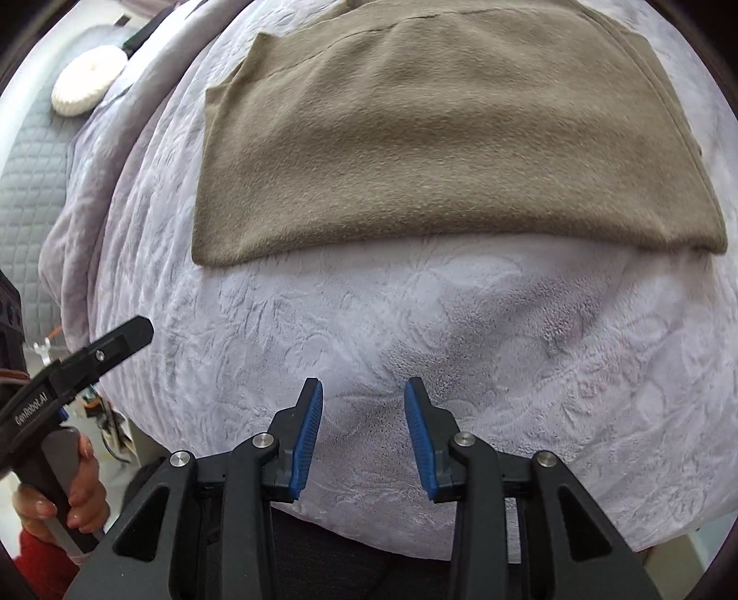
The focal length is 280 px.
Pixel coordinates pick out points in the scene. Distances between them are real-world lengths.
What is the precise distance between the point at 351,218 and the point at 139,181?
0.460m

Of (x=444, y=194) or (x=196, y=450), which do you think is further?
(x=196, y=450)

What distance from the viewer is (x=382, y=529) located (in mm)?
136

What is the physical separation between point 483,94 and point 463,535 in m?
0.202

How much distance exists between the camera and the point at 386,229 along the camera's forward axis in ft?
0.457

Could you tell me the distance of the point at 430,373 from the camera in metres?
0.126

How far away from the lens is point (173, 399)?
0.822ft

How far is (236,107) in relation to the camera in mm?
213

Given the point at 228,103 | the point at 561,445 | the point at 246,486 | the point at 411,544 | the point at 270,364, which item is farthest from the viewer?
the point at 228,103

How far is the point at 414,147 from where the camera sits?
0.460ft

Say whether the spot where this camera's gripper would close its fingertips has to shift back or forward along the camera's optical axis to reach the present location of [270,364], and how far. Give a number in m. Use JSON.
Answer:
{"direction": "forward", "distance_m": 0.044}

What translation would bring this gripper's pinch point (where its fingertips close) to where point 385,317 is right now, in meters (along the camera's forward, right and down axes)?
(0.007, 0.010, -0.034)

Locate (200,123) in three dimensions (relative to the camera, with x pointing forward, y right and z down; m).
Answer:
(0.255, -0.205, -0.240)

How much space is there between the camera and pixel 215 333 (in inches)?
8.38

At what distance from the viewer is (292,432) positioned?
84mm

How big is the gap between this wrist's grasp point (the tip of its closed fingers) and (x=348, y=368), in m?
0.020

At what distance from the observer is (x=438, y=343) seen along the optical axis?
12.3 centimetres

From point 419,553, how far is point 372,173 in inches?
8.89

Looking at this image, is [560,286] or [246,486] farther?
[560,286]

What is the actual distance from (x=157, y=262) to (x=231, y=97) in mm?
224

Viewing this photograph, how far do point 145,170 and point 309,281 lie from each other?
0.436 meters

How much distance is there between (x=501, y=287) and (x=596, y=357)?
5.6 cm

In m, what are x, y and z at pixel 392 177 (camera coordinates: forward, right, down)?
(0.145, 0.017, -0.076)

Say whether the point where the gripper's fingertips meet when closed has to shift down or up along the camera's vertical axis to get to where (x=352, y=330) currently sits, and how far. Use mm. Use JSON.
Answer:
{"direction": "up", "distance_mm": 28}

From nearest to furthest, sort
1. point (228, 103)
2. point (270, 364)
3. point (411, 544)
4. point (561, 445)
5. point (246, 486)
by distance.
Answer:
point (246, 486)
point (561, 445)
point (411, 544)
point (270, 364)
point (228, 103)

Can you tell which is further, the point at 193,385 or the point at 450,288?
the point at 193,385

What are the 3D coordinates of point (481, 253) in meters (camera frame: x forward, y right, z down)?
(0.116, 0.053, -0.027)
